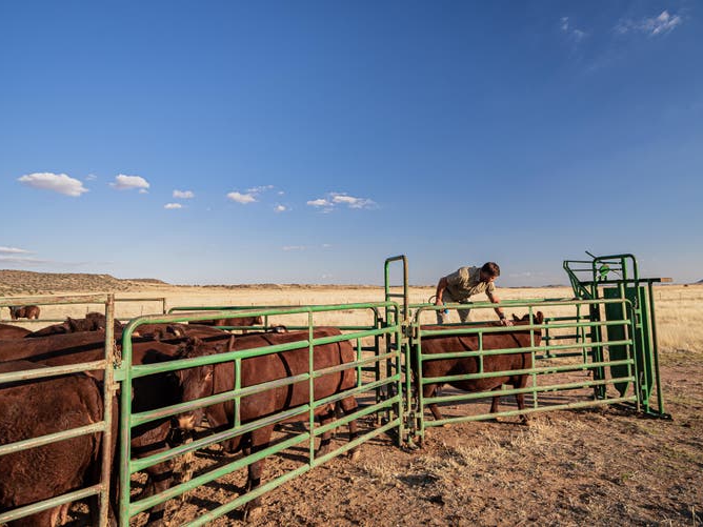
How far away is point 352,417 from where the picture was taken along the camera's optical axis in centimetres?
500

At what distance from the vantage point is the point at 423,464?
16.8 ft

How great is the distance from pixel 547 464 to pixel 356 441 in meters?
2.39

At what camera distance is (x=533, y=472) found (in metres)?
4.73

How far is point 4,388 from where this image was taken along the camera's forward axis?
2.94 meters

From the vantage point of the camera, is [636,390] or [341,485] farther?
[636,390]

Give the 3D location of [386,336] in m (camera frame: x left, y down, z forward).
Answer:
(-0.55, 1.13, 6.23)

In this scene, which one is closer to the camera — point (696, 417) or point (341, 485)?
point (341, 485)

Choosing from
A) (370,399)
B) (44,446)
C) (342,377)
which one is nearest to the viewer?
(44,446)

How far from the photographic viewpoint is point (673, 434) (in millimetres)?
5799

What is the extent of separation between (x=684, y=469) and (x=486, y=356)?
2.74 meters

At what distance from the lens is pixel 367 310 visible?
101ft

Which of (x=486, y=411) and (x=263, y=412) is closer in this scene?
(x=263, y=412)

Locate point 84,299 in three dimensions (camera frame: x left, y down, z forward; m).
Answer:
(1.71, 0.23, 2.66)

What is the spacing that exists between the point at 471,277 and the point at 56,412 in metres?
6.42

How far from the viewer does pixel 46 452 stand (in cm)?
295

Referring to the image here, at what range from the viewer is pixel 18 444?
2285mm

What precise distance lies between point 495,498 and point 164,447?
11.2ft

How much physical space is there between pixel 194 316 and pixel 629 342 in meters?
7.27

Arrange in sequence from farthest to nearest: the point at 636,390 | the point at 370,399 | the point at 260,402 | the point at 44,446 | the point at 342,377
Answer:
1. the point at 370,399
2. the point at 636,390
3. the point at 342,377
4. the point at 260,402
5. the point at 44,446

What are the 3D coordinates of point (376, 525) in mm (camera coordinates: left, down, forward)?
(-238, 2476, 3811)

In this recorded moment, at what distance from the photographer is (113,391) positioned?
2.64 metres

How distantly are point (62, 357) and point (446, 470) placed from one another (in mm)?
4420
